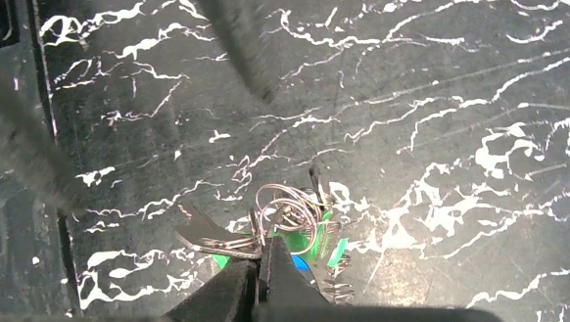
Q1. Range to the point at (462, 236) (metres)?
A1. 0.288 metres

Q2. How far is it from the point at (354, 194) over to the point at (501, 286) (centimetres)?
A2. 11.6 centimetres

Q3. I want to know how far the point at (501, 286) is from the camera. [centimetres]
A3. 27.8 centimetres

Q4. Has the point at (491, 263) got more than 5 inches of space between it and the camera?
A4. yes

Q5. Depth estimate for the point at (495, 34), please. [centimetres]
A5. 31.8 centimetres

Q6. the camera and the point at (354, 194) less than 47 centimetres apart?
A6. yes

